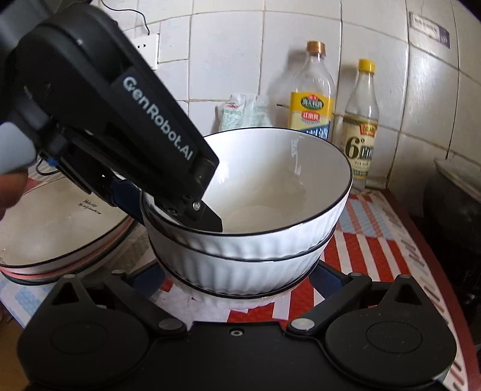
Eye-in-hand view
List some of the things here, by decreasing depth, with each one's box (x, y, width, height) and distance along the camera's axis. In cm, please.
- white plastic bag: [218, 94, 57, 37], 40.2 cm
- white wall socket: [131, 34, 28, 36], 37.2 cm
- glass bottle with yellow cap: [288, 41, 47, 99], 32.1 cm
- glass bottle with yellow cap: [341, 59, 38, 131], 31.0 cm
- stacked plate: [141, 128, 211, 180], 16.3 cm

